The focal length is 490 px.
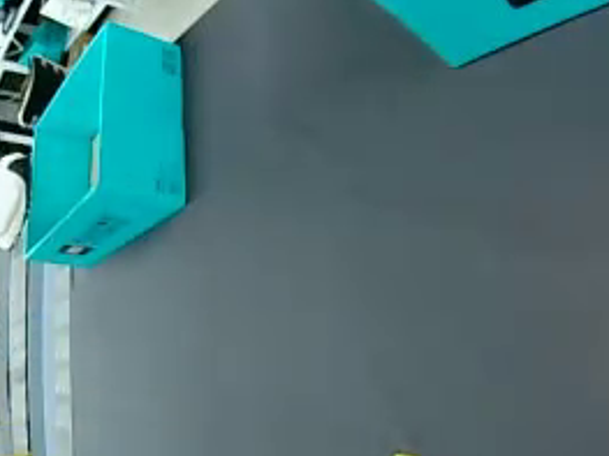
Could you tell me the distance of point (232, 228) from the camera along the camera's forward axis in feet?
1.953

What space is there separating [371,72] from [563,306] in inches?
11.41

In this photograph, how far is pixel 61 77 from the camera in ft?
5.489

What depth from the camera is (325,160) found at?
50.4cm

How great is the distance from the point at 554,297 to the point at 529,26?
0.698ft

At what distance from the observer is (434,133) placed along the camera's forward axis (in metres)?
0.419

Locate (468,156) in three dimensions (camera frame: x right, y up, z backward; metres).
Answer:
(0.139, 0.062, -0.392)

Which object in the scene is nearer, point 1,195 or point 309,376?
point 309,376

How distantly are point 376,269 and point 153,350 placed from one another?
0.403 metres

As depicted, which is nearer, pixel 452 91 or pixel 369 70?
pixel 452 91

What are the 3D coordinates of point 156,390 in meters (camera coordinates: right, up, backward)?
(-0.216, -0.239, -0.666)

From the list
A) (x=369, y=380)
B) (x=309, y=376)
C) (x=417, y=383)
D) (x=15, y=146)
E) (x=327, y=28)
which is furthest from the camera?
(x=15, y=146)

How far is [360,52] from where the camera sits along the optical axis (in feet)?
1.615

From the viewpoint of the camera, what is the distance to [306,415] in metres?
0.463

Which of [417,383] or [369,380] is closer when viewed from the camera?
[417,383]

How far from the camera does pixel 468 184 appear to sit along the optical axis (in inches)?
15.27

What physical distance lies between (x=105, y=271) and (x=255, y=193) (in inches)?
16.92

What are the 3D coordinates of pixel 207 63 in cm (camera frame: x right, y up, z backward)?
(-13.9, 25.2, -70.1)

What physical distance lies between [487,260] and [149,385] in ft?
1.756

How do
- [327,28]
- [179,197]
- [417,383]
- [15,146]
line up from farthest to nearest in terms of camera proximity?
[15,146] > [179,197] > [327,28] > [417,383]

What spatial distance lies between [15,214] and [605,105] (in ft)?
2.176

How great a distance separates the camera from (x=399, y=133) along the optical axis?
1.460 feet

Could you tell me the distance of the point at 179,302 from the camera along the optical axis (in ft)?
2.146
